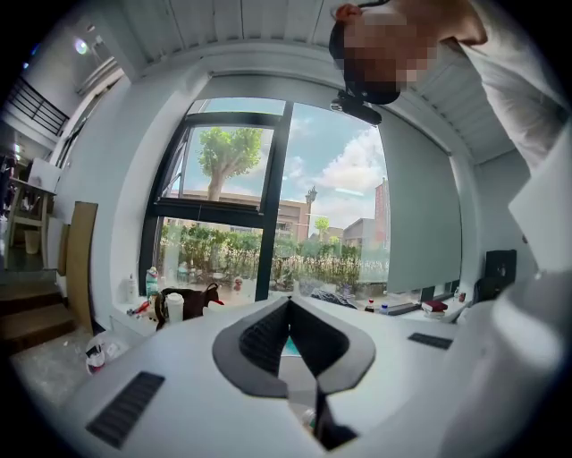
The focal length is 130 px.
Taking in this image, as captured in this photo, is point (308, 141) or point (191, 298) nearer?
point (191, 298)

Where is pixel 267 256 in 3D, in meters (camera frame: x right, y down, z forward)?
(-0.103, 0.155, 0.772)

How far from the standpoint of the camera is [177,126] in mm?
776

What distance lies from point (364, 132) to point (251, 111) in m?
0.976

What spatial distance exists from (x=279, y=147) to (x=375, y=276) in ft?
3.839

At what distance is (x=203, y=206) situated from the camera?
2.557 feet

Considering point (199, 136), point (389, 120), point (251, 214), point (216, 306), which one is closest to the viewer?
point (216, 306)

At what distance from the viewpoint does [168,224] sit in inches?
32.46

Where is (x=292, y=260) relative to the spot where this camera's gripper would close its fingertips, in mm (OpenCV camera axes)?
(39, 147, 747)

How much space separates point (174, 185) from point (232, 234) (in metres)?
0.655

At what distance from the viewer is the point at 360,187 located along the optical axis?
0.900m

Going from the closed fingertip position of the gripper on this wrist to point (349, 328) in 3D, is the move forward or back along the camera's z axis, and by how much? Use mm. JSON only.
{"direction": "back", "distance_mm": 52}

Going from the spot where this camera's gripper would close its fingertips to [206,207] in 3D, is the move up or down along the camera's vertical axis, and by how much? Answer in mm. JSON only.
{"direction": "up", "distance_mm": 197}

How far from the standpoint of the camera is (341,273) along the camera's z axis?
0.874m

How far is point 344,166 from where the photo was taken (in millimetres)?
903

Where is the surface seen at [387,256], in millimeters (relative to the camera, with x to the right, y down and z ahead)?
(748, 195, 846)

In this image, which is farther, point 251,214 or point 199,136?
point 199,136

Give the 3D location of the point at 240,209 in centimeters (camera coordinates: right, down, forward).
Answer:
(-27.3, -12.2, 80.1)

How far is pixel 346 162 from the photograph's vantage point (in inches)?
35.67

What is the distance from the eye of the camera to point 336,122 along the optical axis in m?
0.925

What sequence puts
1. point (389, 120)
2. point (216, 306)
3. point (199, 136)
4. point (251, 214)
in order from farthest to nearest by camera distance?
1. point (389, 120)
2. point (199, 136)
3. point (251, 214)
4. point (216, 306)

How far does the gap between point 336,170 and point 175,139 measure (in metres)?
1.294

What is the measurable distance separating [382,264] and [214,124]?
174.3cm

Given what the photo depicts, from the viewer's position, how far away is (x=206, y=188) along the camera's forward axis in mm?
862

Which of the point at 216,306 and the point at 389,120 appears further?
the point at 389,120

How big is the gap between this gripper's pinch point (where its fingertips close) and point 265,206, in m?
0.734

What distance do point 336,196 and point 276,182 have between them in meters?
0.421
